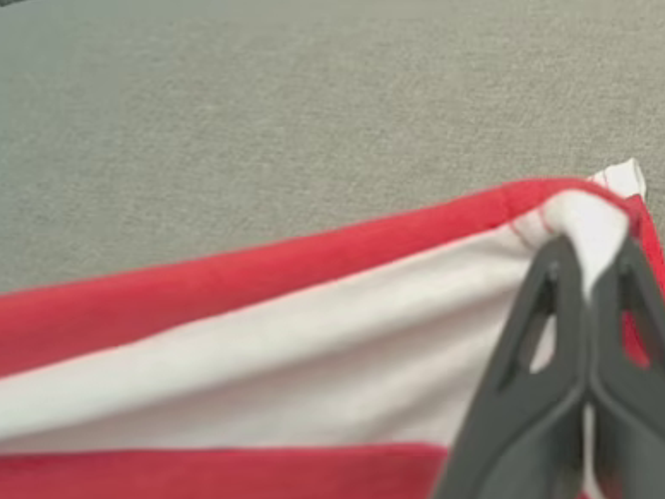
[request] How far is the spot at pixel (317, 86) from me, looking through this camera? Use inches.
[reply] 16.6 inches
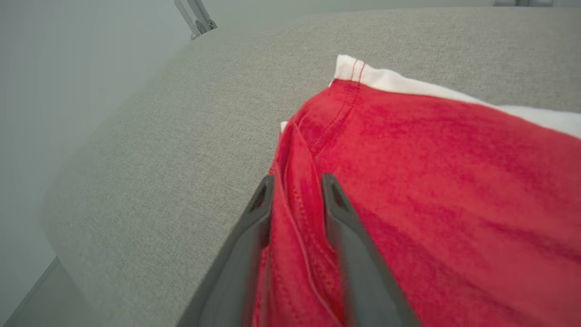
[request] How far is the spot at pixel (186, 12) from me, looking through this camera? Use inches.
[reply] 32.6 inches
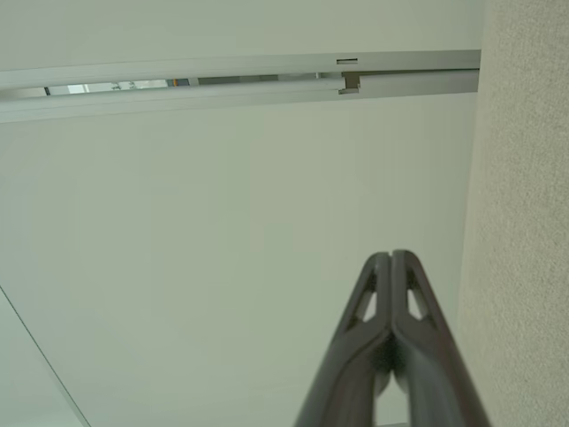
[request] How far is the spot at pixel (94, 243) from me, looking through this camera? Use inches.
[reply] 37.2 inches
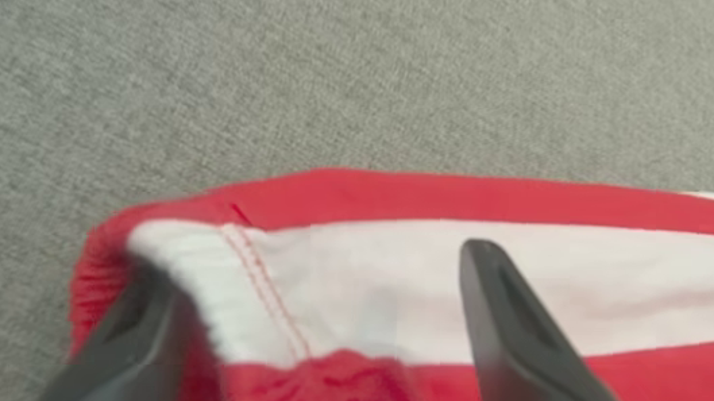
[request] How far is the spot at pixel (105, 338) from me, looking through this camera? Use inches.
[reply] 3.1 inches
